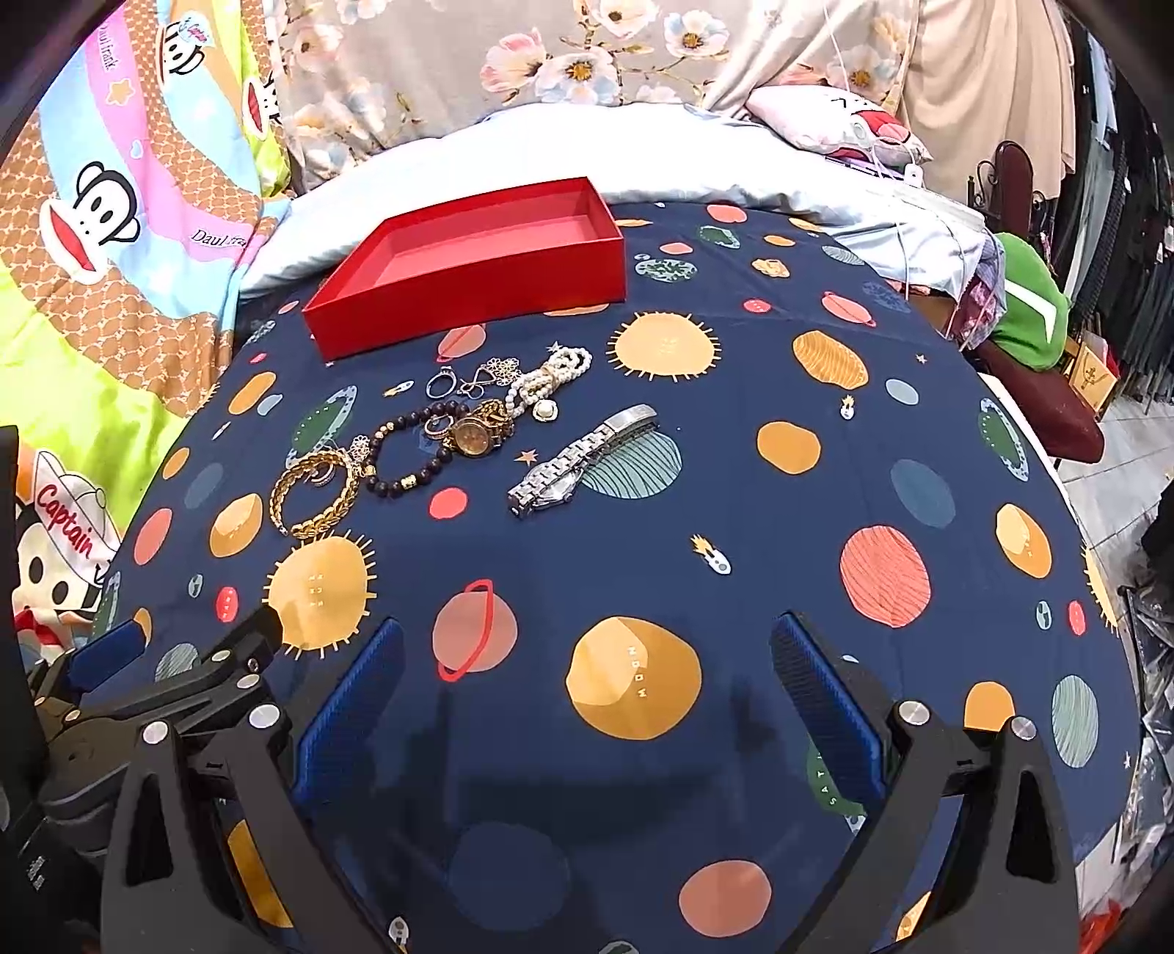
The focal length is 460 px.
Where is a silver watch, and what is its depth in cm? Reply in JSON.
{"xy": [552, 481], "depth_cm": 20.4}
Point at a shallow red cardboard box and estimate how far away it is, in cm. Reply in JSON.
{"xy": [527, 256], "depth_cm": 27.1}
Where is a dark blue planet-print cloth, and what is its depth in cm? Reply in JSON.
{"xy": [605, 773], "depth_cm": 13.1}
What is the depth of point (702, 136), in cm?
77.7
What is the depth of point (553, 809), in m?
0.12
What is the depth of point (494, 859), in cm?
11.3
